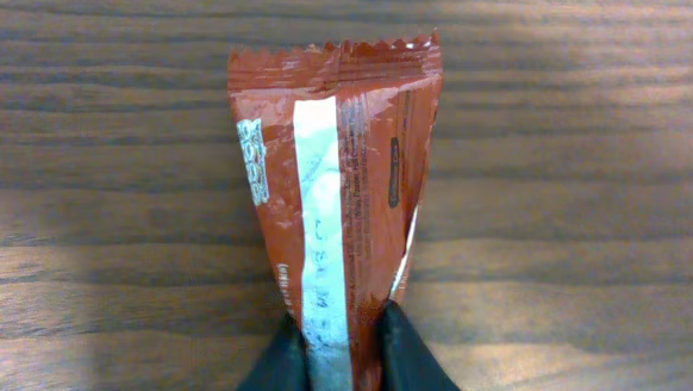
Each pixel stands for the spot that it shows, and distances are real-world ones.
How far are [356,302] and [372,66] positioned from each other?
46 mm

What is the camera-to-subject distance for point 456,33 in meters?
0.120

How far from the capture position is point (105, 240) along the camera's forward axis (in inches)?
3.70

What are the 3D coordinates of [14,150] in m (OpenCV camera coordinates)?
(-0.081, -0.011, 0.091)

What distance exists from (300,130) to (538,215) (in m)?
0.087

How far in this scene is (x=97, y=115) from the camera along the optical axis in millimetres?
96

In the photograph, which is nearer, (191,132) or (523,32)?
(191,132)

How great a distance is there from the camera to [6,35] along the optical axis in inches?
3.67

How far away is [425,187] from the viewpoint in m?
0.113

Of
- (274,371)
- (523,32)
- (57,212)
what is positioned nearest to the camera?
(274,371)

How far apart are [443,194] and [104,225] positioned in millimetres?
91

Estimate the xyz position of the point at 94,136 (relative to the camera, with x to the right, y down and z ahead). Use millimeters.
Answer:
(-63, -15, 95)

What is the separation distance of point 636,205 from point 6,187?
18.2 centimetres

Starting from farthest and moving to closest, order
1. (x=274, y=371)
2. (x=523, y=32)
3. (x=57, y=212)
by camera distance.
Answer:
(x=523, y=32)
(x=57, y=212)
(x=274, y=371)

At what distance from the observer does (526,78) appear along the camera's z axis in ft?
0.406

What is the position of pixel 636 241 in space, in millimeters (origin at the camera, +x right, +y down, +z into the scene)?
(95, 15, 127)

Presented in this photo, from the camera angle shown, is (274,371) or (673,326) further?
(673,326)

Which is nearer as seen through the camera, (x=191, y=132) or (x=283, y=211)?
(x=283, y=211)

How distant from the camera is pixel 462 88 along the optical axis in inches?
4.67

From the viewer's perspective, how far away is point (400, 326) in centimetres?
8.0

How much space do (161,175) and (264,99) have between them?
4.5 cm

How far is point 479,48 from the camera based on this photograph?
0.121 metres
